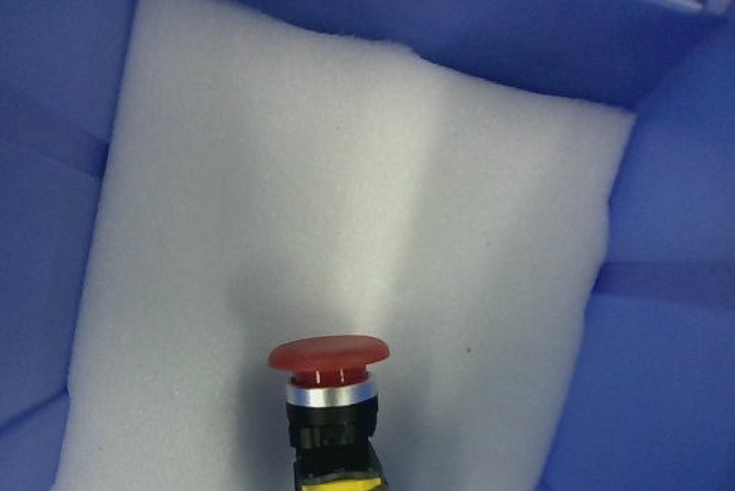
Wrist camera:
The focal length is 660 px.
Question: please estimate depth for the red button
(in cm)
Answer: 20.7cm

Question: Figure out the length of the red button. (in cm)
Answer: 3.7cm

